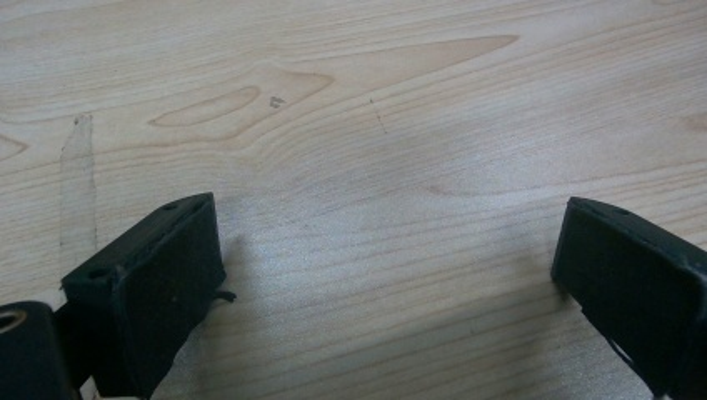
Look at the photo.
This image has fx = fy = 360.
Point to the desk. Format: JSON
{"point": [384, 250]}
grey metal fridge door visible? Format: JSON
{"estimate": false}
